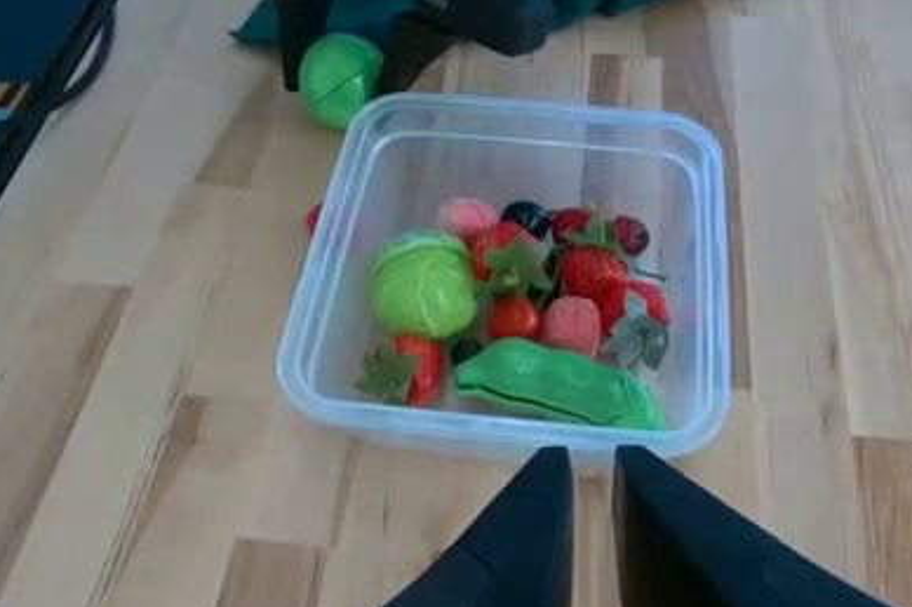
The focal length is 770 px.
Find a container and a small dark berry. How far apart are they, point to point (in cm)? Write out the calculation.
Container: pixel (459, 147), depth ≈ 40.2 cm
Small dark berry: pixel (527, 215), depth ≈ 37.1 cm
Offset in the image plane ≈ 5.5 cm
Depth offset = 40.2 − 37.1 = 3.1 cm
Total distance = √(offset in the image plane² + depth offset²) = √(5.5² + 3.1²) = 6.3 cm
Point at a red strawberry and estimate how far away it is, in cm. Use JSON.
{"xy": [518, 314], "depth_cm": 34.2}
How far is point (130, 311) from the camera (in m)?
0.37
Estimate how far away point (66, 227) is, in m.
0.40
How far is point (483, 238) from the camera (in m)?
0.36
